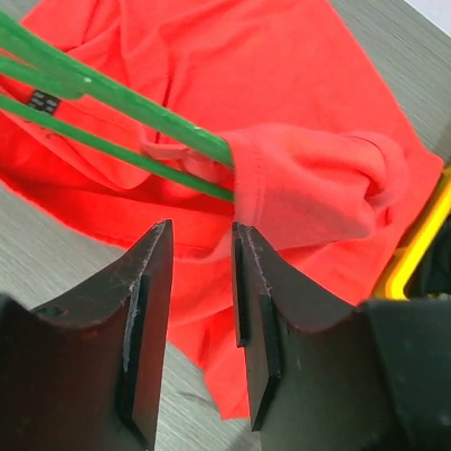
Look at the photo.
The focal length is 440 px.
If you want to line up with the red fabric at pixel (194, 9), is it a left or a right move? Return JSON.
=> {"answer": "left"}
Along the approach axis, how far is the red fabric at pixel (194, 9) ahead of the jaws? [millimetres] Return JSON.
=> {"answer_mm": 400}
